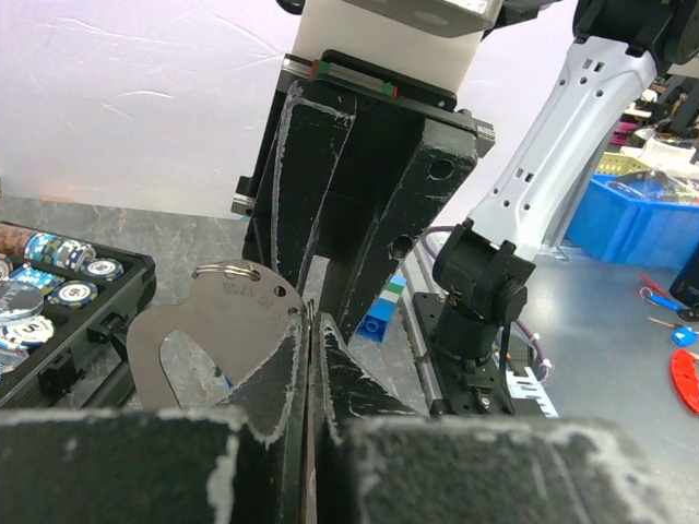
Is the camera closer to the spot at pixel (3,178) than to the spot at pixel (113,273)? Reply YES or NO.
NO.
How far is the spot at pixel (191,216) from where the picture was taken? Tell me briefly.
699mm, roughly.
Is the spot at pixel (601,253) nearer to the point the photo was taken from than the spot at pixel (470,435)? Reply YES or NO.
NO.
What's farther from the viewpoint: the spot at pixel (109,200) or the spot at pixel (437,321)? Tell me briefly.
Farther: the spot at pixel (109,200)
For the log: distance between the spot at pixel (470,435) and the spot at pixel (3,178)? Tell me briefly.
Close to 863mm.
